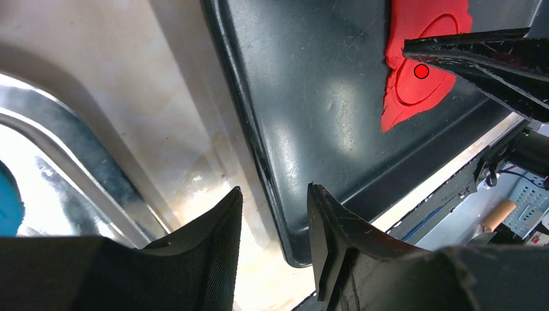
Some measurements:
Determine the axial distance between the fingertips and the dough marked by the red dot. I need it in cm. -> about 9.9 centimetres
